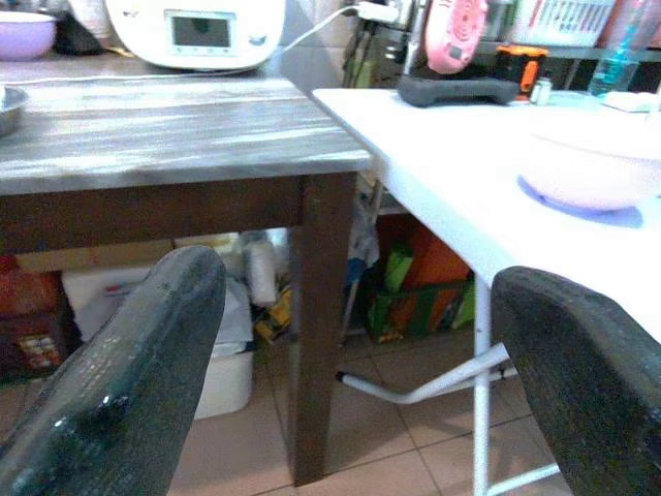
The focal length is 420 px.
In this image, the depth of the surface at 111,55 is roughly 764 mm.
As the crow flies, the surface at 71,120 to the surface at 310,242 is 303 mm.
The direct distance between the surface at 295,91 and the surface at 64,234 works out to 402 mm.
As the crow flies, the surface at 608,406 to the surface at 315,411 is 694 mm.
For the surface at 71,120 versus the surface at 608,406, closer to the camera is the surface at 608,406.
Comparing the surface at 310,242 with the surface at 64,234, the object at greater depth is the surface at 310,242.
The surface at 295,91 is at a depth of 651 mm.
